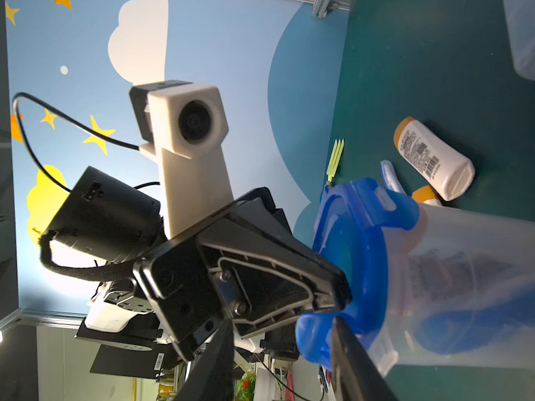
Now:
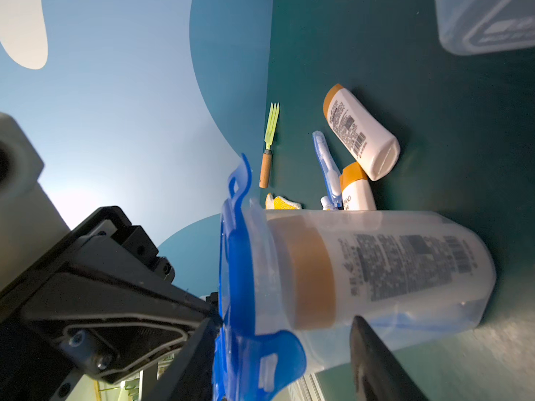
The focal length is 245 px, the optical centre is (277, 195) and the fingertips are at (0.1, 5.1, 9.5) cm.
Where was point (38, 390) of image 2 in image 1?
[194, 312]
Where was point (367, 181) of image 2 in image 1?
[440, 201]
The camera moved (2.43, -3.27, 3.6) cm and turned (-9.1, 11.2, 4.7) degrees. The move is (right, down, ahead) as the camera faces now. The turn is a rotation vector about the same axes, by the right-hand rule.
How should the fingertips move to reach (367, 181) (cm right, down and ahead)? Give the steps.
Same point in image 1: (440, 201)
Lens distortion: small
Corrected for the turn = (440, 201) rotated by (9.1, -11.2, -4.7) degrees = (378, 153)
Disparity in y = 153 - 181 = -28 px
Pixels from centre = 153 - 195 = -42 px
Depth = (focal length · move down - pixels from centre · move ahead) / disparity = (245 · (-3.27) - (-42) · 3.6) / (-28) = (-801.15 - (-151.2)) / (-28) = -649.95 / (-28) = 23.2 cm
Right of the camera = (x - centre x) · depth / focal length = (367 - 277) · 23.2 / 245 = 8.5 cm
Down from the camera = (y - centre y) · depth / focal length = (181 - 195) · 23.2 / 245 = -1.3 cm
From the fingertips = (right, down, depth) - fingertips = (8.5, -1.3, 23.2) - (0.1, 5.1, 9.5) = (8.4, -6.4, 13.7) cm
Is that point where the fingertips would close? no
